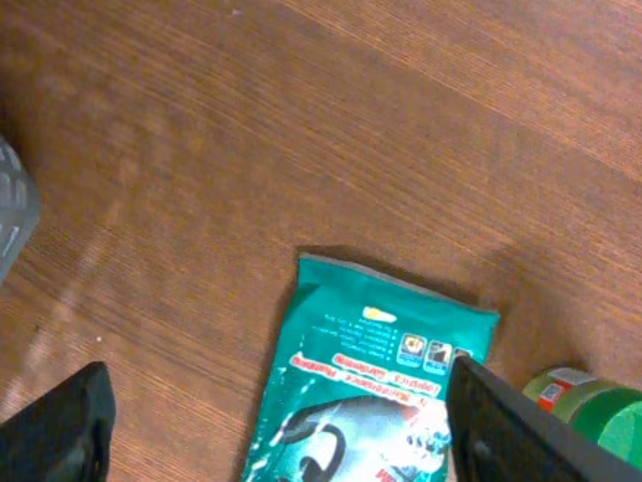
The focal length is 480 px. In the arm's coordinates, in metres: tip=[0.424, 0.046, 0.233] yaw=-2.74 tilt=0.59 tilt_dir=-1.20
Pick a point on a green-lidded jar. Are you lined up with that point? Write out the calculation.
Green-lidded jar: at (639, 425)
Spot straight below the gripper: (273, 310)
Error right in the image ≈ 0.196 m
Error up in the image ≈ -0.054 m
Image right, in the arm's axes = (cos(yaw), sin(yaw)) = (cos(-2.74), sin(-2.74)) = (-0.920, -0.391)
Image up, in the arm's axes = (-sin(yaw), cos(yaw)) = (0.391, -0.920)
Move = error right * image right + error up * image up = 0.196 * (-0.920, -0.391) + (-0.054) * (0.391, -0.920) = (-0.201, -0.027) m
New position = tip + move = (0.424, 0.046) + (-0.201, -0.027) = (0.223, 0.019) m
Distance to move = sqrt((-0.201)^2 + (-0.027)^2) = 0.203 m
Lined up (within 0.02 m)? 0.203 >= 0.02, so no
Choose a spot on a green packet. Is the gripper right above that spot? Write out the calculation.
Green packet: at (351, 425)
Spot straight below the gripper: (273, 310)
Error right in the image ≈ 0.052 m
Error up in the image ≈ -0.072 m
Image right, in the arm's axes = (cos(yaw), sin(yaw)) = (cos(-2.74), sin(-2.74)) = (-0.920, -0.391)
Image up, in the arm's axes = (-sin(yaw), cos(yaw)) = (0.391, -0.920)
Move = error right * image right + error up * image up = 0.052 * (-0.920, -0.391) + (-0.072) * (0.391, -0.920) = (-0.076, 0.046) m
New position = tip + move = (0.424, 0.046) + (-0.076, 0.046) = (0.348, 0.092) m
Distance to move = sqrt((-0.076)^2 + 0.046^2) = 0.089 m
Lined up (within 0.02 m)? 0.089 >= 0.02, so no
